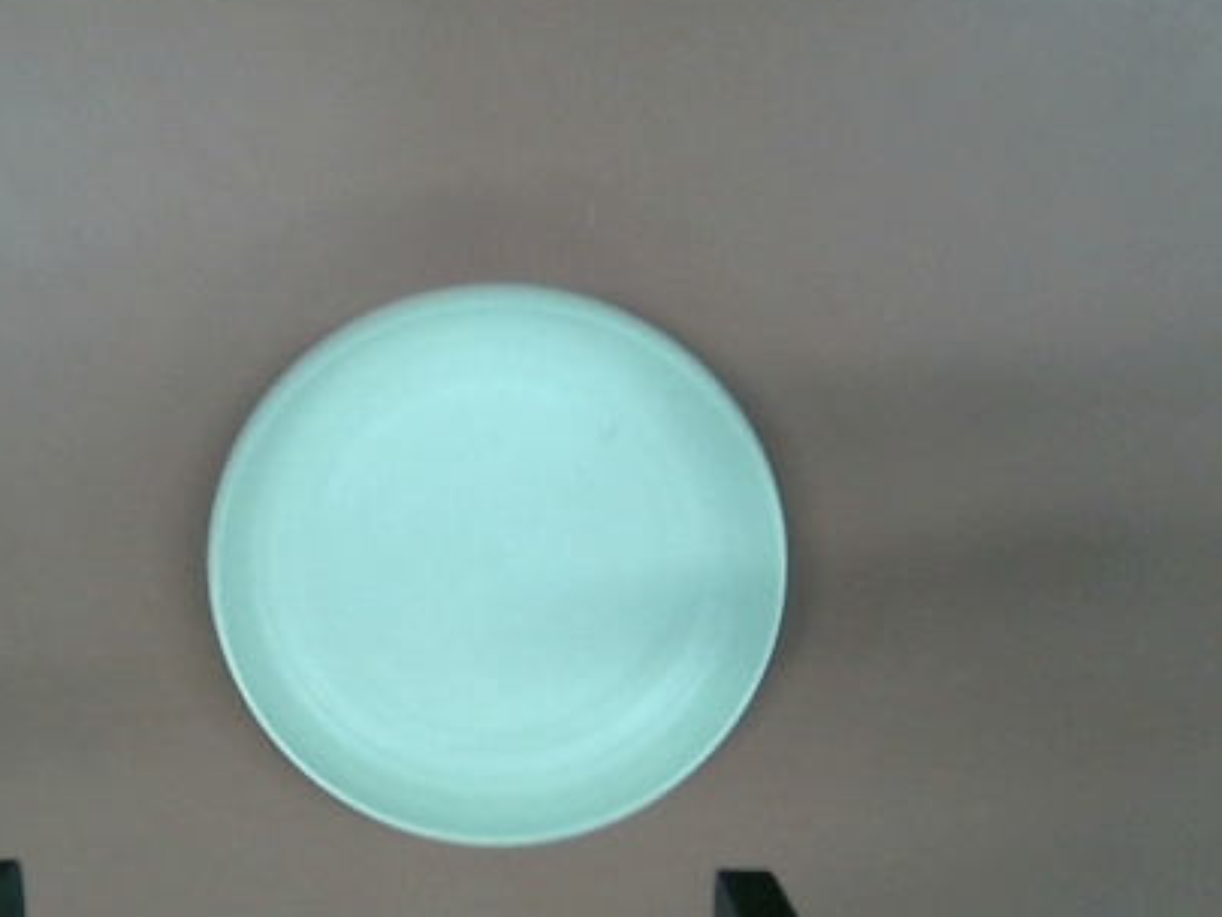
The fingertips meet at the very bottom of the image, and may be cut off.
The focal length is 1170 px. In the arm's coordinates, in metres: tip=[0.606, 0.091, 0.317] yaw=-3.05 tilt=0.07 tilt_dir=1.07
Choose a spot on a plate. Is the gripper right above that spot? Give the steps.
Plate: at (499, 523)
Going straight down, the gripper lands at: (454, 476)
Gap right in the picture: about 0.018 m
Gap up in the picture: about -0.020 m
Picture right, in the arm's axes = (cos(yaw), sin(yaw)) = (cos(-3.05), sin(-3.05)) = (-0.996, -0.091)
Picture up, in the arm's axes = (-sin(yaw), cos(yaw)) = (0.091, -0.996)
Move = gap right * picture right + gap up * picture up = 0.018 * (-0.996, -0.091) + (-0.020) * (0.091, -0.996) = (-0.020, 0.018) m
Goal = tip + move = (0.606, 0.091) + (-0.020, 0.018) = (0.586, 0.109) m
Distance to move = sqrt((-0.020)^2 + 0.018^2) = 0.027 m
Lined up (within 0.02 m)? 0.027 >= 0.02, so no
